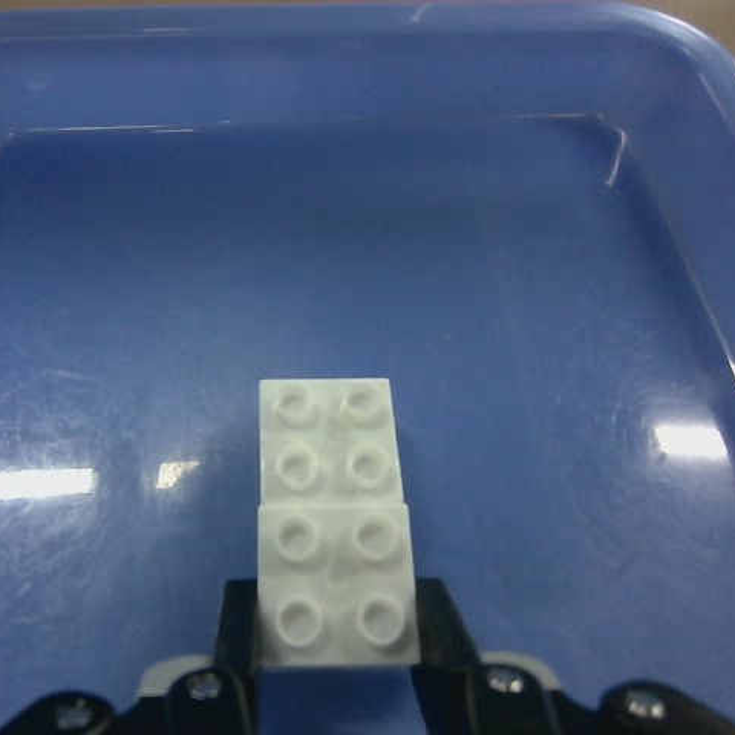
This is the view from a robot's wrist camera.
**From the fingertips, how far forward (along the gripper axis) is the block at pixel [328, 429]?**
1.0 cm

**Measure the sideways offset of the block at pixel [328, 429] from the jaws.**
0.1 cm to the left

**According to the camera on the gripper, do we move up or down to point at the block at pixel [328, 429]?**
up

